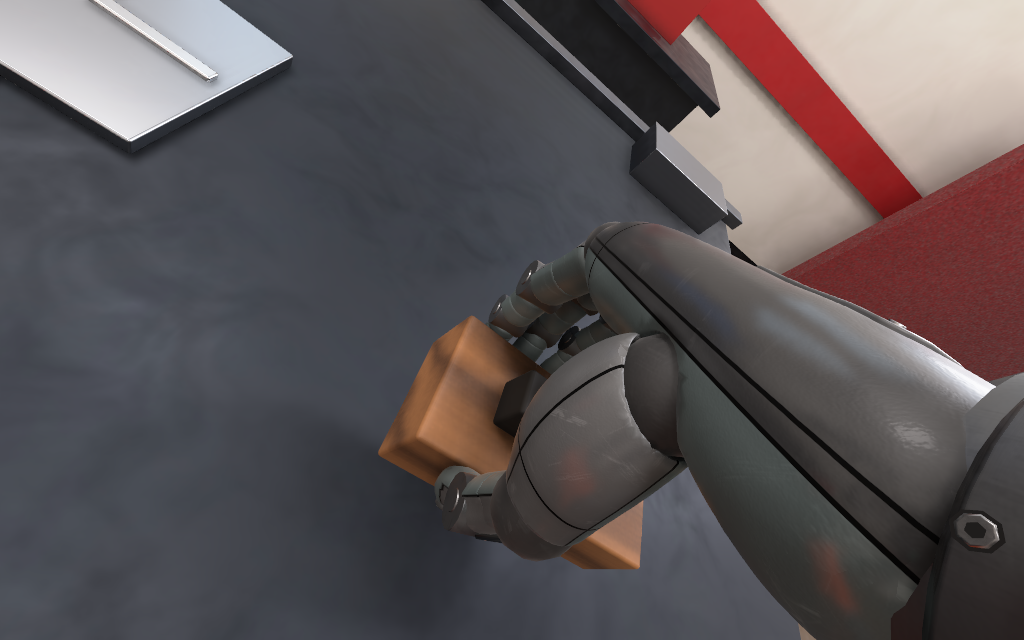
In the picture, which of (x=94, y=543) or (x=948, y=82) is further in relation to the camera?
(x=948, y=82)

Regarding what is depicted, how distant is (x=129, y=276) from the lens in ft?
0.791

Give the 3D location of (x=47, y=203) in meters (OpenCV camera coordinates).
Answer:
(-0.257, -0.065, 0.235)

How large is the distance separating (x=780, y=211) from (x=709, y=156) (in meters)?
0.642

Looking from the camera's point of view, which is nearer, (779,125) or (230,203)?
(230,203)

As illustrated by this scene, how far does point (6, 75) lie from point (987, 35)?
3.328 meters

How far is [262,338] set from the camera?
0.873ft

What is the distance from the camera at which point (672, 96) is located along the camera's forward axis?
1528 mm

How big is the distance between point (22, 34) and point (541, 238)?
1.354 ft

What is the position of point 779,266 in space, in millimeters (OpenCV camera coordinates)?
(1973, -395, 3135)

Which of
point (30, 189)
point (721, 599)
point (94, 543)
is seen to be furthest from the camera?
point (721, 599)

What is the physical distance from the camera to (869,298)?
267.0 cm

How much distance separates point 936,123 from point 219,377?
11.143ft

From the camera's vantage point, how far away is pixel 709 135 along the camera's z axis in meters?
2.610

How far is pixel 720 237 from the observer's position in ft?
2.773

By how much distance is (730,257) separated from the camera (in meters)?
0.098

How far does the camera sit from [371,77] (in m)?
0.452

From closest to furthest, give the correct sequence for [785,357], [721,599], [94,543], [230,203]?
[785,357] < [94,543] < [230,203] < [721,599]

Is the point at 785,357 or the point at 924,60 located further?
the point at 924,60

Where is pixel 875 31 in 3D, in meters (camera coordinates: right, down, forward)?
(1.793, -1.423, 2.096)

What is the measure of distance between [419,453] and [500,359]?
0.060m

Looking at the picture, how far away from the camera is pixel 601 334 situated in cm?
21.4

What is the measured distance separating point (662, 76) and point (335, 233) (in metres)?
1.549
